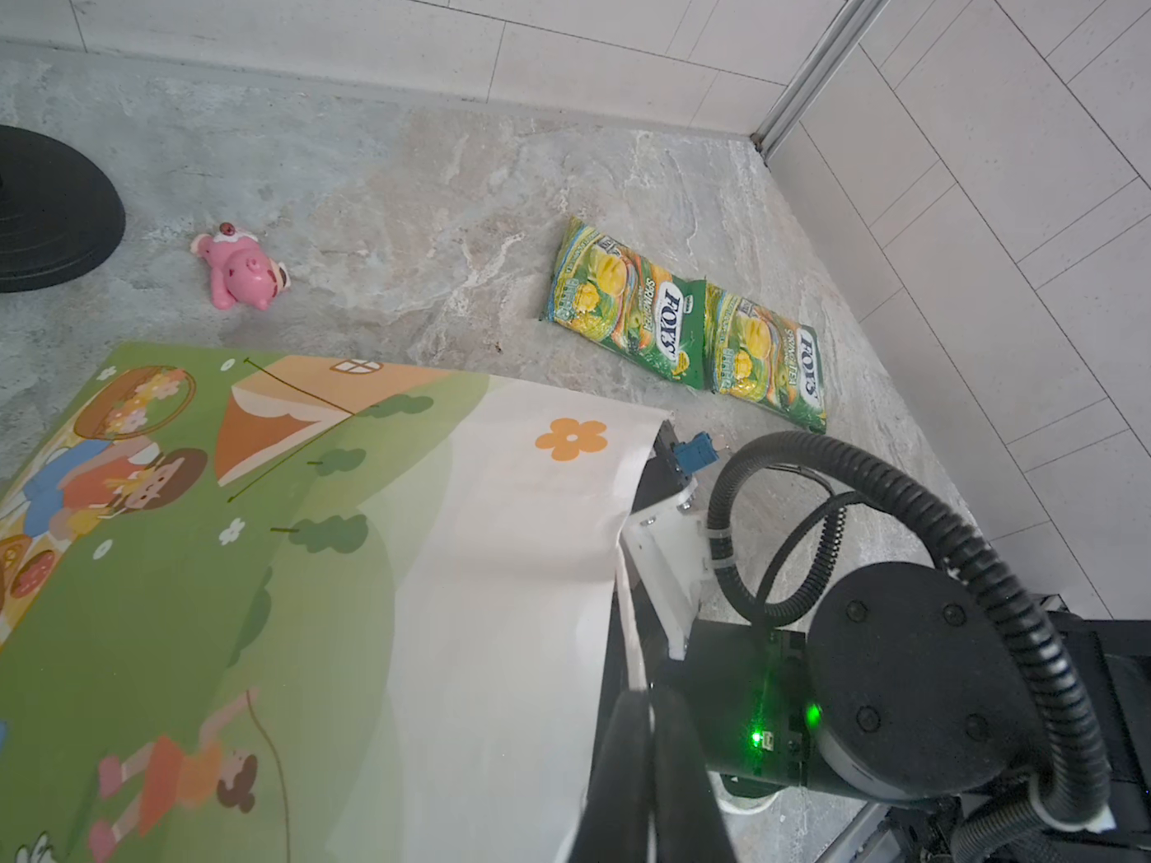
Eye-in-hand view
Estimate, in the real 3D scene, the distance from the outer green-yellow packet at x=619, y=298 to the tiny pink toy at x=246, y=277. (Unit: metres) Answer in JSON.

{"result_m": 0.299}

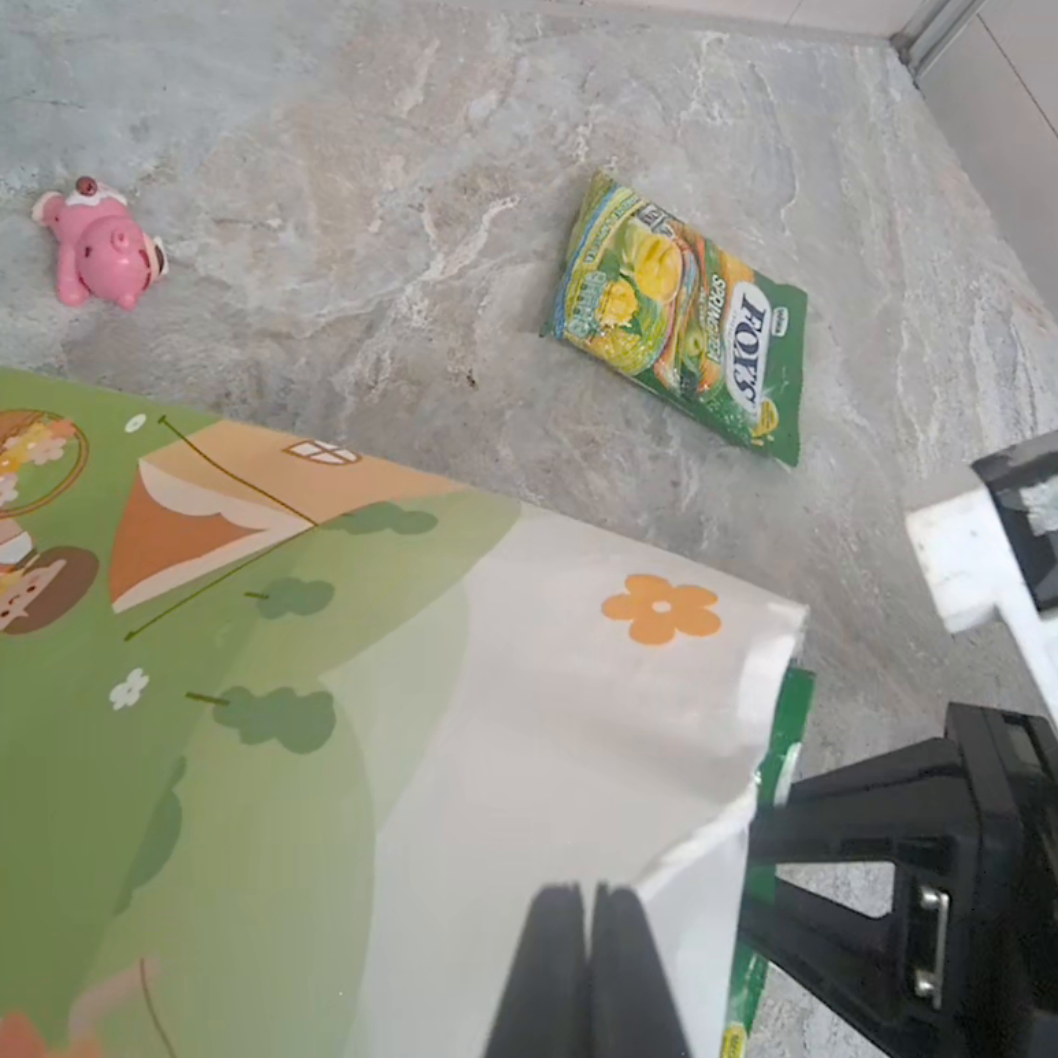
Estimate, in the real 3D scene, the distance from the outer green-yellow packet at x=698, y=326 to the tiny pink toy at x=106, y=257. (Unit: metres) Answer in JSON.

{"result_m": 0.321}

